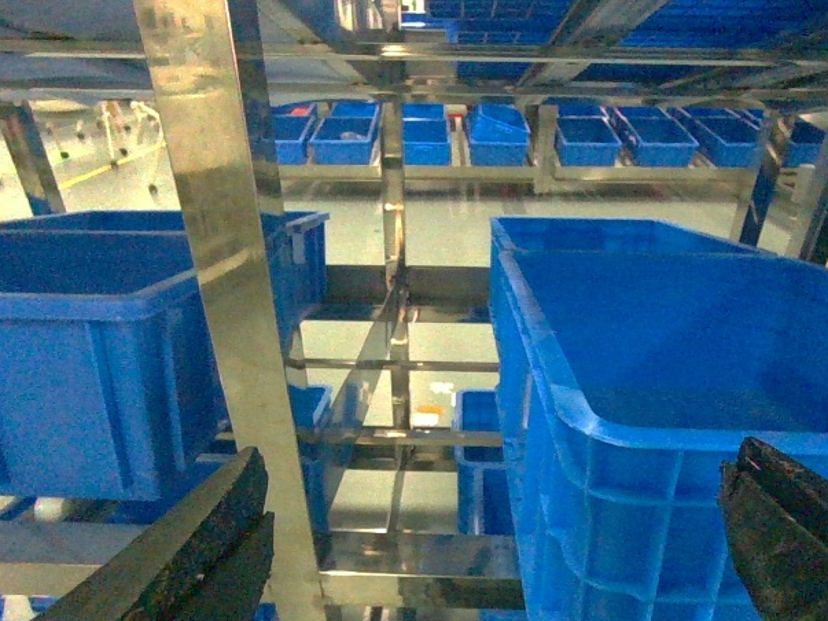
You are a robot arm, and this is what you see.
Along the camera's viewing axis, the blue tray seen at x=626, y=493 is 225 millimetres out.
Relative to the end effector, the blue tray seen at x=626, y=493 falls on the right.
In the end effector frame, the vertical misalignment between the approach axis and the blue tray seen at x=626, y=493 is 96 millimetres down.
